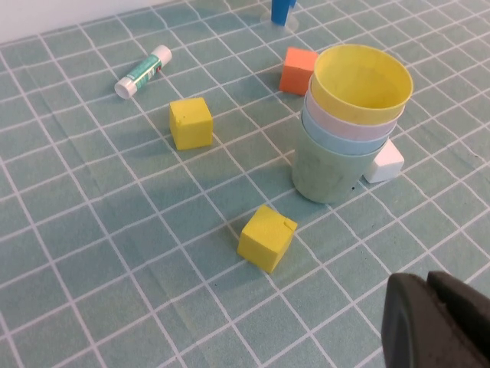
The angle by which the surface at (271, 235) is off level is 0°.
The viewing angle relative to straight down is 39°.
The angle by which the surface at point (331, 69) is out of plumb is 8°.
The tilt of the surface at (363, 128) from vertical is 2°.
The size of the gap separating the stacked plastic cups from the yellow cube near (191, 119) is 3 inches.
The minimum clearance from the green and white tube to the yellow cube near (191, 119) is 2 inches.
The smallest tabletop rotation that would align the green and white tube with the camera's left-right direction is 60°.
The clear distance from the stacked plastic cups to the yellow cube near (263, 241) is 2 inches.
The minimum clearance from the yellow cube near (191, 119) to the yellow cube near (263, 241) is 4 inches.
